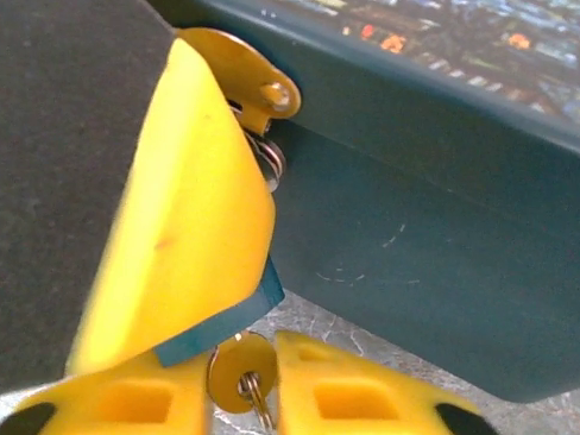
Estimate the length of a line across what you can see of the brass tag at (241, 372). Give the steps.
Physical size ≈ 1.4 cm
Endpoints: (238, 413), (246, 331)
Size in pixels = √((246 - 238)² + (413 - 331)²) = 82 px
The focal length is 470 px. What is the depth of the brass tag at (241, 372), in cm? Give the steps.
Distance from the camera = focal length · physical size / size in pixels = 470 · 1.4 / 82 = 8.0 cm
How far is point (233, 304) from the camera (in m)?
0.070
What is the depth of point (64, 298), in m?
0.045
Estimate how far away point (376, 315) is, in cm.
11.0
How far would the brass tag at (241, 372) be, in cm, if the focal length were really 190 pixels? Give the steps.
Distance from the camera = focal length · physical size / size in pixels = 190 · 1.4 / 82 = 3.2 cm
